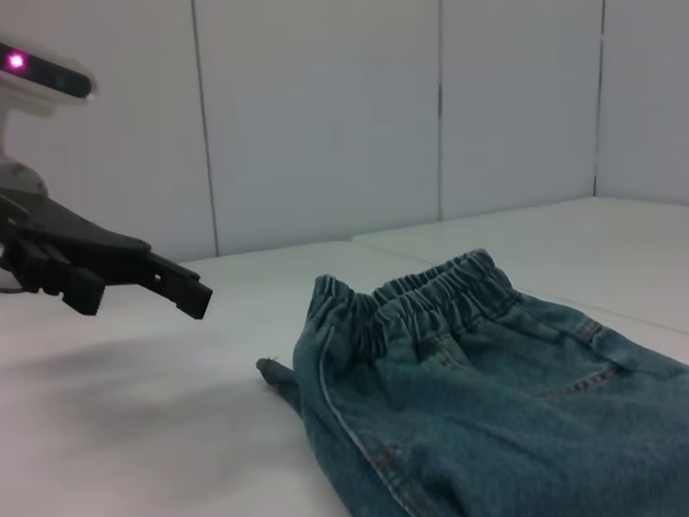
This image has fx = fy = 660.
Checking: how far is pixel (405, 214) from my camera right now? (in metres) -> 1.026 metres
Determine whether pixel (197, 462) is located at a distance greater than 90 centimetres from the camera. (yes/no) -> no
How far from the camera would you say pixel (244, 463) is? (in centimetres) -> 37.7 centimetres
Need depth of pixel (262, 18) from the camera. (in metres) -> 0.840 metres
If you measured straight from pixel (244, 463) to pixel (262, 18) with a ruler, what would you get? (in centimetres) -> 62.6 centimetres
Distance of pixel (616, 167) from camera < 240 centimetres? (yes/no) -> yes
